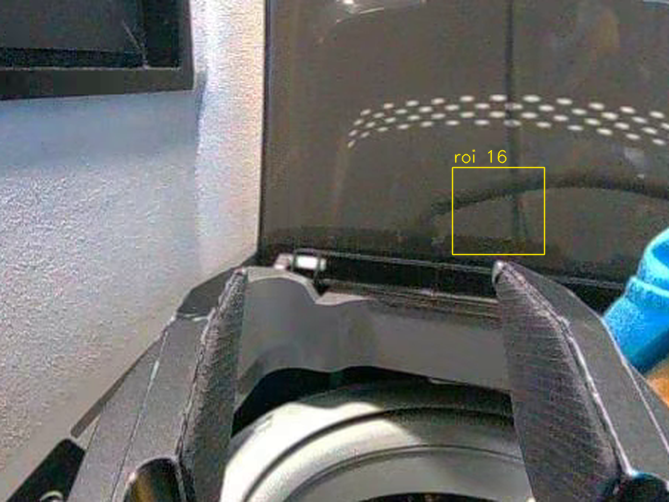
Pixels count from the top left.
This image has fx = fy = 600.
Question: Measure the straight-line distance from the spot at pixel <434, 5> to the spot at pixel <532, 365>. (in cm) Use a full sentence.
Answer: The spot at pixel <434, 5> and the spot at pixel <532, 365> are 42.8 cm apart.

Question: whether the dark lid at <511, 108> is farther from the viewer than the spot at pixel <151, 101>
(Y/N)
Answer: N.

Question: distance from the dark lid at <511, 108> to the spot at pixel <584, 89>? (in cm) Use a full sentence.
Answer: A string stretched from the dark lid at <511, 108> to the spot at pixel <584, 89> would measure 5.4 cm.

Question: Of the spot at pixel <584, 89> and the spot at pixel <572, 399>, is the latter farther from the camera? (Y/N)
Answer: N.

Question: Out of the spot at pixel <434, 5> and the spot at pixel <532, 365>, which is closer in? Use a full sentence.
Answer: In the depth comparison of the spot at pixel <434, 5> and the spot at pixel <532, 365>, the closer one is the spot at pixel <532, 365>.

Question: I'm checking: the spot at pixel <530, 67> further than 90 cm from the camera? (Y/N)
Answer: N.

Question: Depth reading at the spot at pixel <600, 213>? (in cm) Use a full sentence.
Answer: Along the camera's viewing axis, the spot at pixel <600, 213> is 49.1 cm out.

